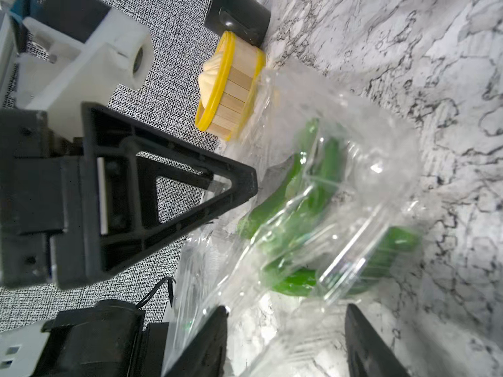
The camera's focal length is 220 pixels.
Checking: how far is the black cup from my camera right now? About 37.8 centimeters
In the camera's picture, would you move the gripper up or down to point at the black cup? Up
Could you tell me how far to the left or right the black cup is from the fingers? 7.7 centimeters left
